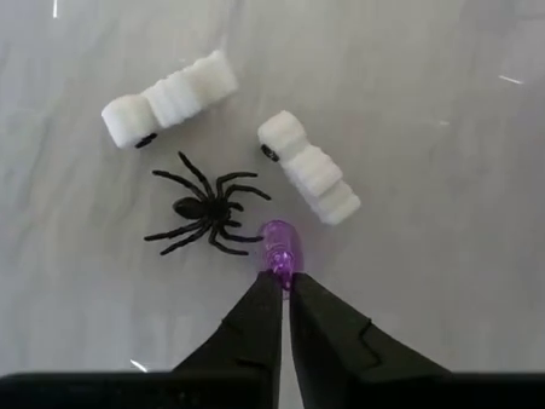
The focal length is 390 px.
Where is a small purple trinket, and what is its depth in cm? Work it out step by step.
Pixel: (279, 246)
Edges: (260, 256), (301, 254)
Size in the image = sqrt((301 - 260)^2 + (256 - 254)^2) = 41 px
Physical size ≈ 1.3 cm
Distance = focal length * physical size / size in the image = 390 * 1.3 / 41 = 12.4 cm
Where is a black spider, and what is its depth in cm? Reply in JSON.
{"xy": [207, 207], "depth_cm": 11.2}
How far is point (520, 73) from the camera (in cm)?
13.1
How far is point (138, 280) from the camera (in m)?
0.113
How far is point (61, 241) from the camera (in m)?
0.106
